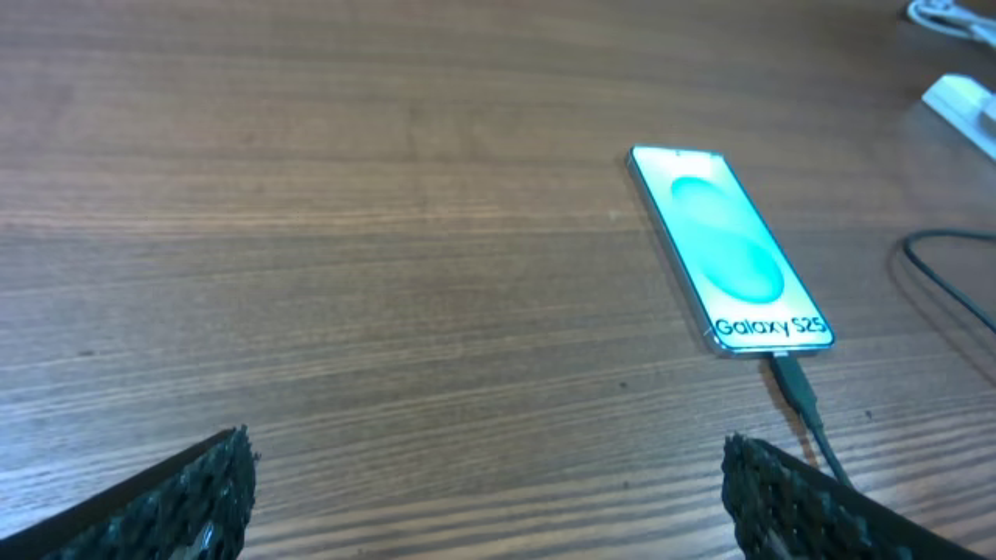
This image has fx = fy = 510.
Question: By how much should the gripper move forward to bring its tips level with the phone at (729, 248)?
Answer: The phone at (729, 248) is 7 in ahead.

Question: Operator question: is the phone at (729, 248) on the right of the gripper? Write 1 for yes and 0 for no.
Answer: 1

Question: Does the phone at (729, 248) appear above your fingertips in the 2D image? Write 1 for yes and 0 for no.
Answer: 1.

